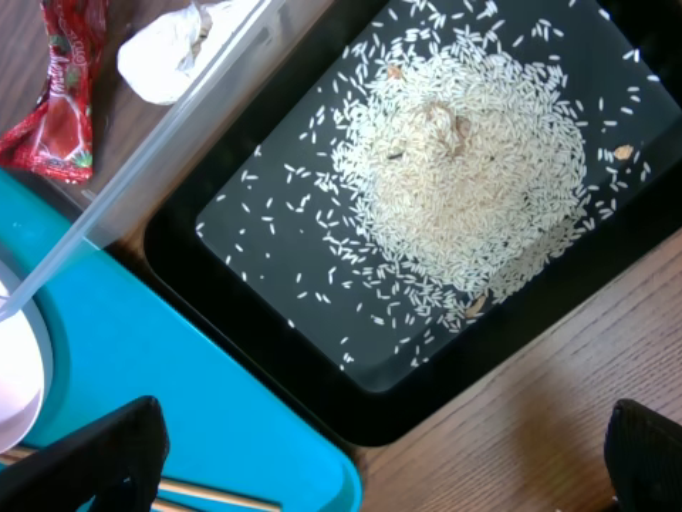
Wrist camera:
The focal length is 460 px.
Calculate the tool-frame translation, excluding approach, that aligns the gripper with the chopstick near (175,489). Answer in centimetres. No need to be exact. It's 16 centimetres left and 23 centimetres down in the gripper's frame.
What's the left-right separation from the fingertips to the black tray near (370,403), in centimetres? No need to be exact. Should be 1 centimetre left.
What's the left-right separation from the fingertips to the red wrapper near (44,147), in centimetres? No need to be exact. Should be 20 centimetres left.
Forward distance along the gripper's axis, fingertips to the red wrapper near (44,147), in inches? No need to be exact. 7 inches forward.
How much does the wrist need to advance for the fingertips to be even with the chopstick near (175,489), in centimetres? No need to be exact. Still 17 centimetres.
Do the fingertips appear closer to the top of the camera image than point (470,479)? Yes.
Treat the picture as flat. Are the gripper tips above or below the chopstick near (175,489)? The gripper tips appear above the chopstick near (175,489) in the picture.
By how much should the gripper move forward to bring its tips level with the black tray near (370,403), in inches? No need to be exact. 7 inches.
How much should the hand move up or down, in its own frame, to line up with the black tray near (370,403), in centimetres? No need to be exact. You'd move 15 centimetres down.
